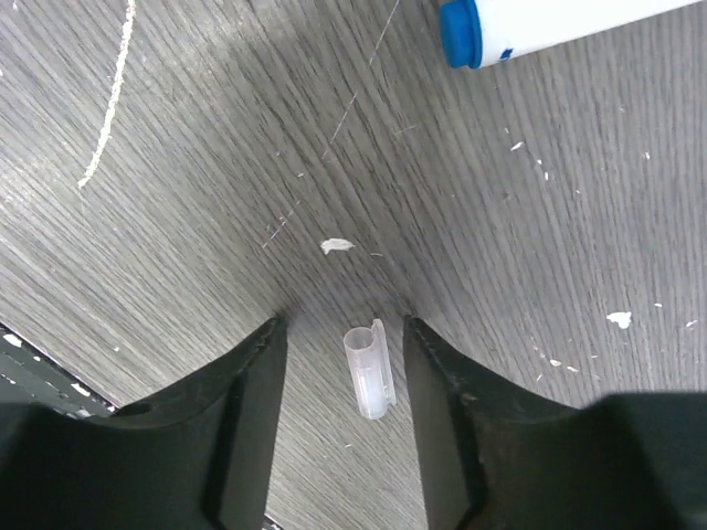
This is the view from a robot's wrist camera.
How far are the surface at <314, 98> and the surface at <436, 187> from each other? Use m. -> Approximately 0.041 m.
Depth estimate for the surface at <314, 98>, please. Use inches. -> Approximately 4.2 in.
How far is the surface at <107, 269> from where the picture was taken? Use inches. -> Approximately 5.3 in.
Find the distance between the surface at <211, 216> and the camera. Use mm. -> Approximately 124 mm.
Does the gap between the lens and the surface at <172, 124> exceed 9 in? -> No.
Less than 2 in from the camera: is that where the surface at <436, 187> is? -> No.
